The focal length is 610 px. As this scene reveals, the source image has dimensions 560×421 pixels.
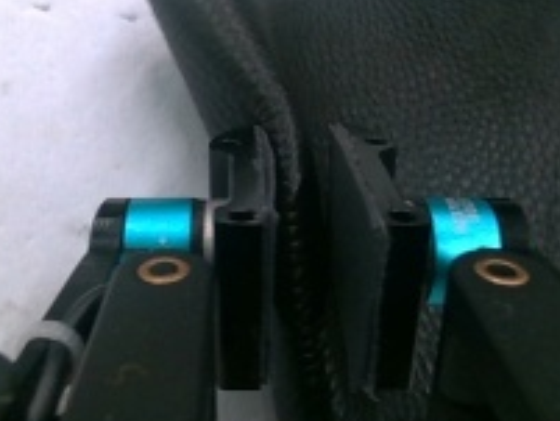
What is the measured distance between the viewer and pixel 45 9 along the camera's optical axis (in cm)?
13.0

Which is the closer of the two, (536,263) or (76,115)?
(536,263)

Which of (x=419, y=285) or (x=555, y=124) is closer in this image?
(x=419, y=285)

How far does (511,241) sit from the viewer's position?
0.080 metres

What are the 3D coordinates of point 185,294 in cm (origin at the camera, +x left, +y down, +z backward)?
(1.0, 0.9, -6.6)

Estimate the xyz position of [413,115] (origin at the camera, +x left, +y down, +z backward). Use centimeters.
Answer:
(-2.5, -1.8, -11.5)

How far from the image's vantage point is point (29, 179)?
0.367ft

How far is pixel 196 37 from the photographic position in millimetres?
102

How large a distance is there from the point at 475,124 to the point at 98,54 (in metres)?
0.080

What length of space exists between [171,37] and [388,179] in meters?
0.049

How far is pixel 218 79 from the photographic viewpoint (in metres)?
0.101

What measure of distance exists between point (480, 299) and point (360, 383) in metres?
0.025

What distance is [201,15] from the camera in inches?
4.03

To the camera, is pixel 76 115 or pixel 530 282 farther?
pixel 76 115

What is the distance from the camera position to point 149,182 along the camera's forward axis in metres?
0.119

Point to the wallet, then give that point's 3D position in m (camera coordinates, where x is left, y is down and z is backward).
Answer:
[486, 90], at (-0.042, -0.025, -0.125)

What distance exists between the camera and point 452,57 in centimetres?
12.8

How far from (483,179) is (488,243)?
0.111ft
